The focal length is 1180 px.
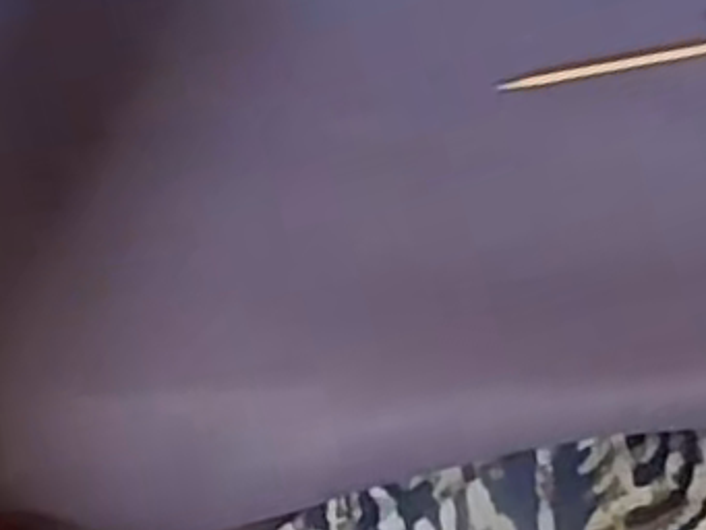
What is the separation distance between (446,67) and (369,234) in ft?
0.14

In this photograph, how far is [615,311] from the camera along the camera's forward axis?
0.825ft

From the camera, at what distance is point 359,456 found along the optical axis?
25.2 cm

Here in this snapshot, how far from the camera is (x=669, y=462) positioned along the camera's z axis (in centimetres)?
25.5

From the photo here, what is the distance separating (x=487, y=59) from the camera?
0.26m

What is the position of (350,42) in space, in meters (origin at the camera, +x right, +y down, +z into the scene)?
(0.000, -0.049, 0.258)

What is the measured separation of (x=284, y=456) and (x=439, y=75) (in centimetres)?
8.8

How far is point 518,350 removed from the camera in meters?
0.25

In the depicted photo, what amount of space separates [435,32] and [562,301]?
66mm

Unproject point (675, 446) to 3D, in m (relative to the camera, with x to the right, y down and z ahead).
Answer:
(0.070, 0.039, 0.259)

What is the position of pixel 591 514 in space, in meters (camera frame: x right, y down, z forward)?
(0.049, 0.051, 0.248)

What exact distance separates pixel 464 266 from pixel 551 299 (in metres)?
0.02

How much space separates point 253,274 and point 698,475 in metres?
0.10

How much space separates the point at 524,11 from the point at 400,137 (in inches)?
1.68

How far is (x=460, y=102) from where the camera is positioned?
0.837 feet

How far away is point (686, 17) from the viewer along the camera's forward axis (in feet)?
0.87

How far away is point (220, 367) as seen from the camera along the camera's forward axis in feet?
0.82

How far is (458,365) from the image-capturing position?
24.9 centimetres
